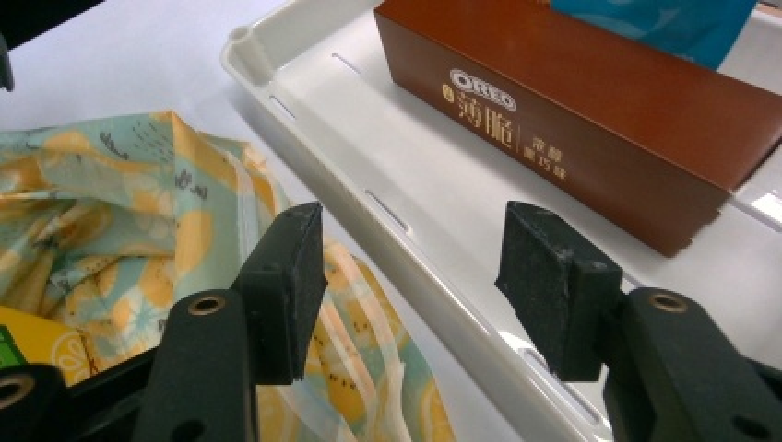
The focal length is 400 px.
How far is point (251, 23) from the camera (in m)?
0.268
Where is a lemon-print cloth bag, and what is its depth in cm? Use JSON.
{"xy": [142, 199], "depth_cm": 18.2}
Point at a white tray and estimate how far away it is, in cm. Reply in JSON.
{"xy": [414, 183], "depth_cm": 22.3}
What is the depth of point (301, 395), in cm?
10.8
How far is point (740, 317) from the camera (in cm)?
16.0
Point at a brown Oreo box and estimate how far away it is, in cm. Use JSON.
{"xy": [648, 133], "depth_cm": 14.7}
